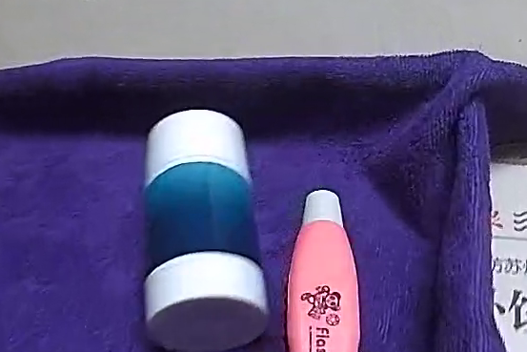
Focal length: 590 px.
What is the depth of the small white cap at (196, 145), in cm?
19.9
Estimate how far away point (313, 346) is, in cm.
12.3
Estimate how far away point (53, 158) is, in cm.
24.0
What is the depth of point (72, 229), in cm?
21.5
